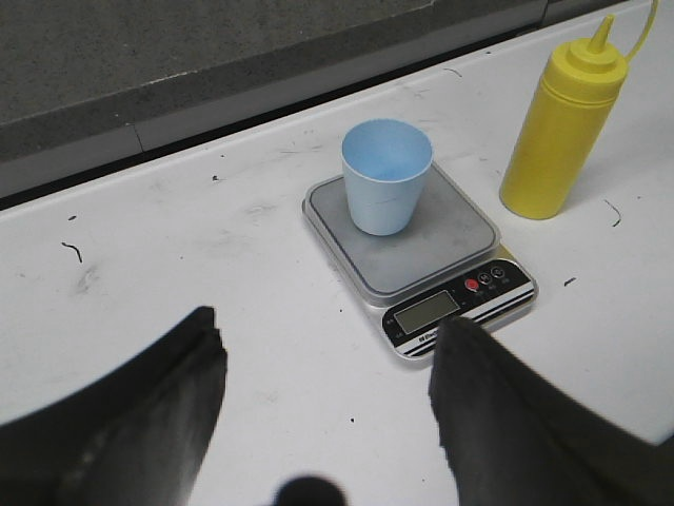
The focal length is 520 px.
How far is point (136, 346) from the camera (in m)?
0.44
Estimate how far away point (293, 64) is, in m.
0.58
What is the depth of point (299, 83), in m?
0.61
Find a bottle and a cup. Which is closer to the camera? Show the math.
Bottle: pixel (583, 76), depth ≈ 40.7 cm
Cup: pixel (387, 153), depth ≈ 45.2 cm
Depths: 40.7 < 45.2
Answer: bottle
